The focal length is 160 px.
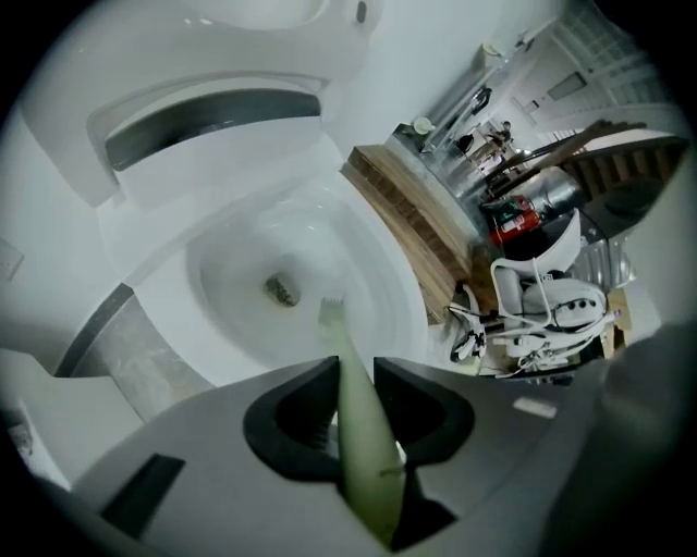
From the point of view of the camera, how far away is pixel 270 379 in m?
0.07

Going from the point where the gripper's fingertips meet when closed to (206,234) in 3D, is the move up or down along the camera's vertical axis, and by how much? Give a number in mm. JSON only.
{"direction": "up", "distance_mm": 111}

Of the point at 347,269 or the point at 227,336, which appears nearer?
the point at 227,336

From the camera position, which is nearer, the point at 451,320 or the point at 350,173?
the point at 350,173

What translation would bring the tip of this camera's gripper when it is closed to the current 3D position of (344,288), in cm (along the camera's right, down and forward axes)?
(-2.4, -2.5, 28.6)

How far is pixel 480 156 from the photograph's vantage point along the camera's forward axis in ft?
9.62

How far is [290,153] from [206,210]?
15.6cm

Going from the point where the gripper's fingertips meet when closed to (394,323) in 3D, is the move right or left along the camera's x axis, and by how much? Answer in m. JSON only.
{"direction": "right", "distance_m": 0.076}

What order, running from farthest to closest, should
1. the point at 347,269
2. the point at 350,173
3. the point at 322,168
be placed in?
the point at 350,173 > the point at 347,269 > the point at 322,168

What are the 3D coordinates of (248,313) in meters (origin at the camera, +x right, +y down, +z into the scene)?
(-0.215, 0.078, 0.310)

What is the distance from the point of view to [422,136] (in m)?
0.96

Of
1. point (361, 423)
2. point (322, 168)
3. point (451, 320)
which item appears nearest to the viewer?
point (361, 423)

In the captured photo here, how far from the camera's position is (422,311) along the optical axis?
0.29 m

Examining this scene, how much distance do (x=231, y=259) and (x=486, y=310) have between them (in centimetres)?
149.8

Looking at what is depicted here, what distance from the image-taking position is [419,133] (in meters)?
0.93

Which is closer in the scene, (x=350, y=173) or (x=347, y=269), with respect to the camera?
(x=347, y=269)

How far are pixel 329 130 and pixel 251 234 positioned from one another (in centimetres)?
58.8

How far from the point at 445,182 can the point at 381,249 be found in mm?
1174

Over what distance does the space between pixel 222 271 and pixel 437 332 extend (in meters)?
1.03

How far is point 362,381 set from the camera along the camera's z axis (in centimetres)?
10.5

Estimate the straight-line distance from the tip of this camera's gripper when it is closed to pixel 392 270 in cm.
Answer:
22.2

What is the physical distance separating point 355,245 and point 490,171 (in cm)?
505.6

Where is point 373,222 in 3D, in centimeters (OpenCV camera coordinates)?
(4.4, -11.0, 32.0)

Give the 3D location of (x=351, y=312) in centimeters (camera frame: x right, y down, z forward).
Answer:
(0.0, 8.4, 38.0)

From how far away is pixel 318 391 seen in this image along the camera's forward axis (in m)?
0.08

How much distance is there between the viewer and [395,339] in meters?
0.29

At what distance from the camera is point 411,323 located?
28.5 centimetres
